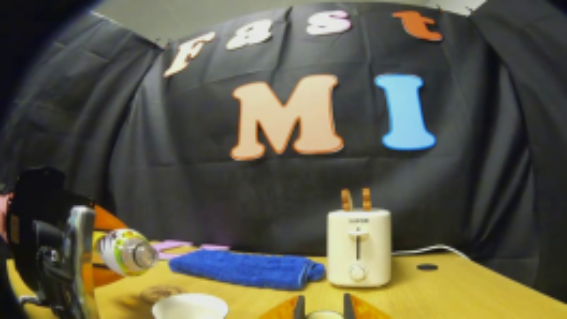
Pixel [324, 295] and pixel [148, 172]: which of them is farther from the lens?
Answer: It would be pixel [148, 172].
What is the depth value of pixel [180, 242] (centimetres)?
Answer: Around 87.2 centimeters.
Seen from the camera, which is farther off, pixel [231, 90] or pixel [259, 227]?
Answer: I'd go with pixel [231, 90].
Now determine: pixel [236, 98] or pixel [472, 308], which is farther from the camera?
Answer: Looks like pixel [236, 98].
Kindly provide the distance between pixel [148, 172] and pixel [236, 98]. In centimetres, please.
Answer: I get 60.0 centimeters.
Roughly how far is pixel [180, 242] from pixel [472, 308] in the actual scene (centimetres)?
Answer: About 104.7 centimeters apart.
